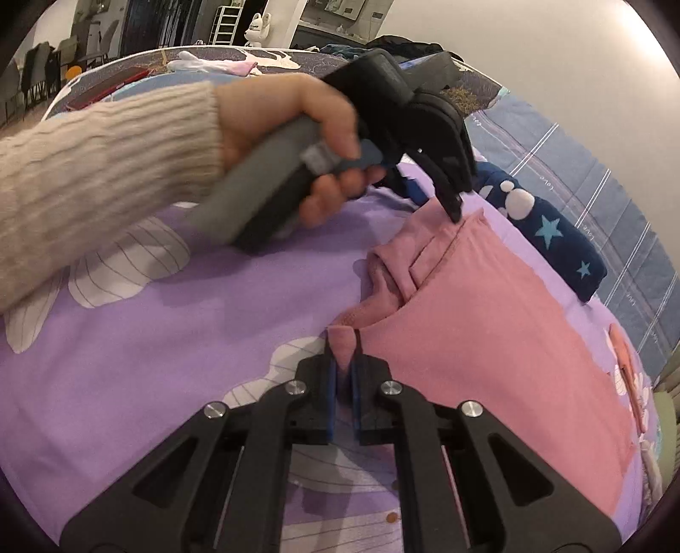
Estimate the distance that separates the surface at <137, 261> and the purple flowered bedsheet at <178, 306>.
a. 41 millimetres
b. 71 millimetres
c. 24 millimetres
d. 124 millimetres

a

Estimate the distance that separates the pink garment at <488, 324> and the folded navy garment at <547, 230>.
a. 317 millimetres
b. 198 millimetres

a

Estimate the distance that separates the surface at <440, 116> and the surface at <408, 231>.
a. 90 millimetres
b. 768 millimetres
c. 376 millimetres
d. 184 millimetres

a

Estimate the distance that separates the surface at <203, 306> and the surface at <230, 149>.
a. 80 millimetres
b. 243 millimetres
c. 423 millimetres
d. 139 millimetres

a

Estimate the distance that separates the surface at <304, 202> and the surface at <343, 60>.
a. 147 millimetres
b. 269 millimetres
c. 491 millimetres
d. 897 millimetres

d

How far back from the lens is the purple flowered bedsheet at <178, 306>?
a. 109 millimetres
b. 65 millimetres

a

